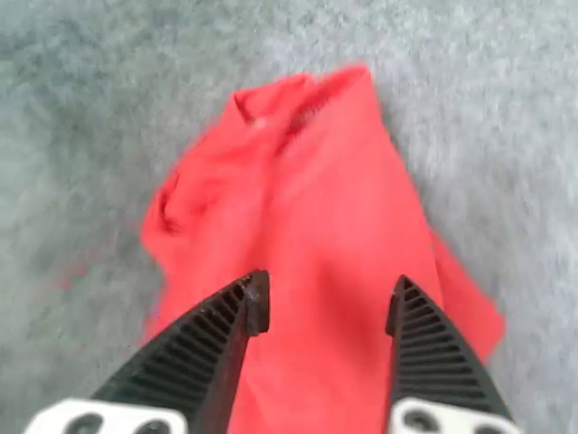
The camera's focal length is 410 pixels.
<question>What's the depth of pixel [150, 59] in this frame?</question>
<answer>18.5 centimetres</answer>
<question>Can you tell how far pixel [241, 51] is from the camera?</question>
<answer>19.0 centimetres</answer>
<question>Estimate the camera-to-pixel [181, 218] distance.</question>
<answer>18.9 centimetres</answer>
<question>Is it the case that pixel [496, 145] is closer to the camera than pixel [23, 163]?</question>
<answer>No</answer>
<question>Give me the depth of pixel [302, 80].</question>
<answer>19.3 centimetres</answer>
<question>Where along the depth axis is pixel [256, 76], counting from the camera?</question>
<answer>19.2 centimetres</answer>
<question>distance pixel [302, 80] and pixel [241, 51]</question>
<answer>3.1 centimetres</answer>
